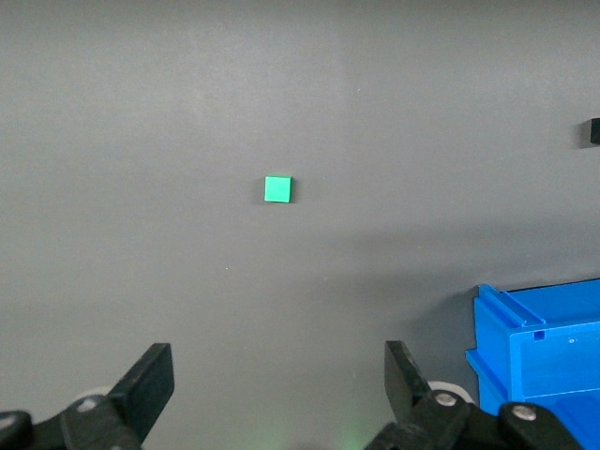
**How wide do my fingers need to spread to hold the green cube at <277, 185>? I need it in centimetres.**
Approximately 3.7 centimetres.

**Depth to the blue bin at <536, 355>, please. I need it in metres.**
Depth: 0.609 metres.

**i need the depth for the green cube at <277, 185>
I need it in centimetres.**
52.7 centimetres from the camera.

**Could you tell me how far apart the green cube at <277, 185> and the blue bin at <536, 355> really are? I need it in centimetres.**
~52.0 centimetres

